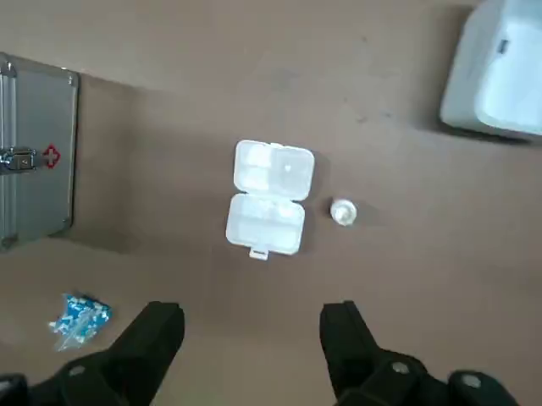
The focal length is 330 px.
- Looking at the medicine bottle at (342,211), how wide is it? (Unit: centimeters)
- Approximately 3.7 centimeters
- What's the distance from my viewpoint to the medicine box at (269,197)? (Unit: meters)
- Approximately 0.475 meters
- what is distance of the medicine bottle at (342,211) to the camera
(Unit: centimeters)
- Approximately 43.4 centimeters
